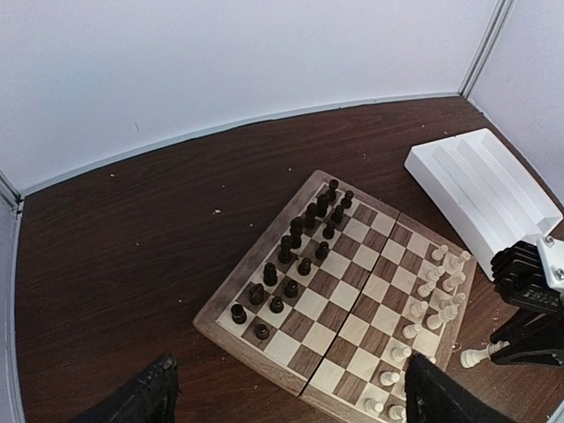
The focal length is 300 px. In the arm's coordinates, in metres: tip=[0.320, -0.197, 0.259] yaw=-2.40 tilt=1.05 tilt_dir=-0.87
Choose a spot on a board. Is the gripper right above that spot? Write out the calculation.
Board: at (333, 334)
Going straight down, the gripper lands at: (277, 396)
Error right in the picture ~ 0.061 m
Error up in the picture ~ 0.070 m
Picture right, in the arm's axes = (cos(yaw), sin(yaw)) = (cos(-2.40), sin(-2.40)) = (-0.737, -0.675)
Picture up, in the arm's axes = (-sin(yaw), cos(yaw)) = (0.675, -0.737)
Move = error right * picture right + error up * picture up = 0.061 * (-0.737, -0.675) + 0.070 * (0.675, -0.737) = (0.002, -0.093) m
New position = tip + move = (0.320, -0.197) + (0.002, -0.093) = (0.322, -0.290) m
Distance to move = sqrt(0.002**2 + (-0.093)**2) = 0.093 m
Lined up (within 0.02 m)? 0.093 >= 0.02, so no
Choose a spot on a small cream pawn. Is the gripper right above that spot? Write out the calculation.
Small cream pawn: at (439, 253)
Going straight down, the gripper lands at: (277, 396)
Error right in the picture ~ 0.216 m
Error up in the picture ~ 0.172 m
Picture right, in the arm's axes = (cos(yaw), sin(yaw)) = (cos(-2.40), sin(-2.40)) = (-0.737, -0.675)
Picture up, in the arm's axes = (-sin(yaw), cos(yaw)) = (0.675, -0.737)
Move = error right * picture right + error up * picture up = 0.216 * (-0.737, -0.675) + 0.172 * (0.675, -0.737) = (-0.043, -0.273) m
New position = tip + move = (0.320, -0.197) + (-0.043, -0.273) = (0.277, -0.470) m
Distance to move = sqrt((-0.043)**2 + (-0.273)**2) = 0.276 m
Lined up (within 0.02 m)? 0.276 >= 0.02, so no
